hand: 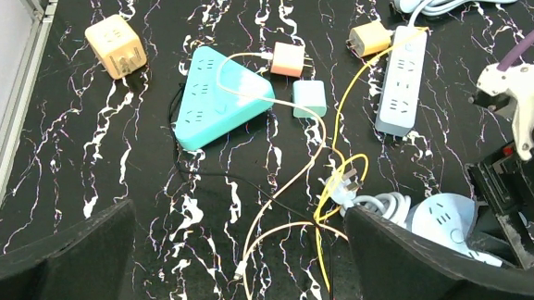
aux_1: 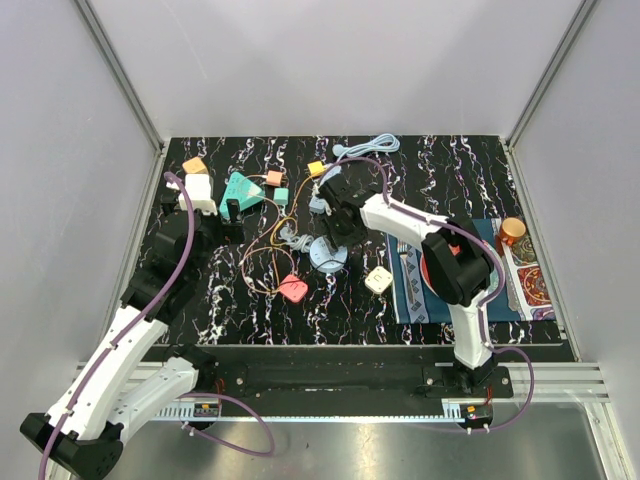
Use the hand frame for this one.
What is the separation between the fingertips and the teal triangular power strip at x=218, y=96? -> 12.8 in
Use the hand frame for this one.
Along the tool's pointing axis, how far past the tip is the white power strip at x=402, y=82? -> 12.3 in
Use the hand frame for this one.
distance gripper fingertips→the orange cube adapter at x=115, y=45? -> 16.1 in
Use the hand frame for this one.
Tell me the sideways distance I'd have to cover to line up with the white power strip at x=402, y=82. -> Right 8.1 in
